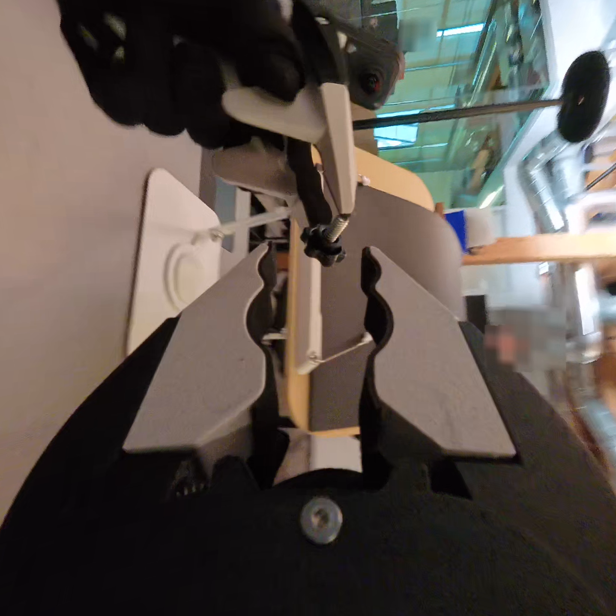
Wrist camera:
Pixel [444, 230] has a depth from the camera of 51.4 centimeters.
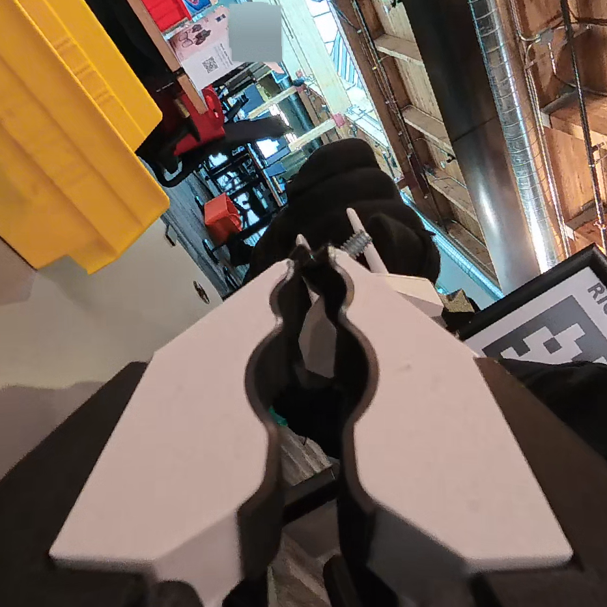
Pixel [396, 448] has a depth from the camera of 7.7 centimeters.
